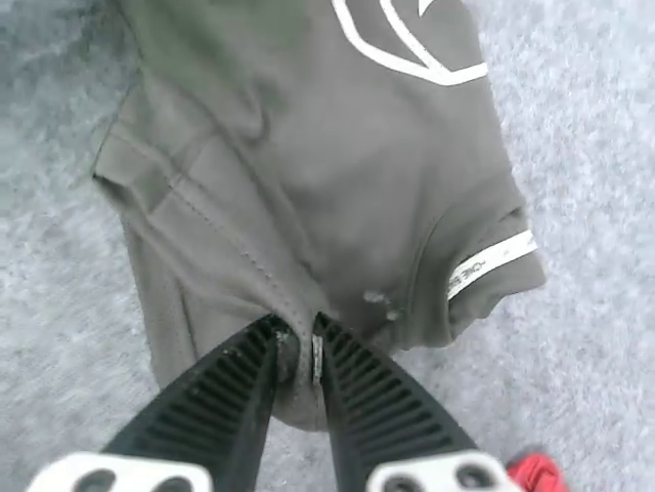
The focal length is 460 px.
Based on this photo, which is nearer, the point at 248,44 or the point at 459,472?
the point at 459,472

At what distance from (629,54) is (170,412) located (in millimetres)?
309

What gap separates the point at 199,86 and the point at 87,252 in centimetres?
8.2

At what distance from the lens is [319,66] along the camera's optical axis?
172 mm

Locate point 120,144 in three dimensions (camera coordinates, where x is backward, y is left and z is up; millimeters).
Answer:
(-166, 78, 37)

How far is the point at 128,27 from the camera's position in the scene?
18.1cm

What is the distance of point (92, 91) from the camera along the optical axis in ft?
0.599

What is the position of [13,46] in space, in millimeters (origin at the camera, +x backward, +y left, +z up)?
(-172, 121, 75)

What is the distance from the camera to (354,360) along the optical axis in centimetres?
11.2

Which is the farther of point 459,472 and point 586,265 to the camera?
point 586,265

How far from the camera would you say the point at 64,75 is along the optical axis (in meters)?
0.179

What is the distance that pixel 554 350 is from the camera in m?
0.277

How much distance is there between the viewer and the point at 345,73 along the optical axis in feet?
0.574

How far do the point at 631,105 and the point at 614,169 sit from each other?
4.0 cm

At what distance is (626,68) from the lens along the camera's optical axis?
27.1 centimetres

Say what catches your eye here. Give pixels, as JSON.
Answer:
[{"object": "white tag", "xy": [489, 258]}]

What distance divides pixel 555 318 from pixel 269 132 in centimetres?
20.4

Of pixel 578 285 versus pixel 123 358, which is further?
pixel 578 285
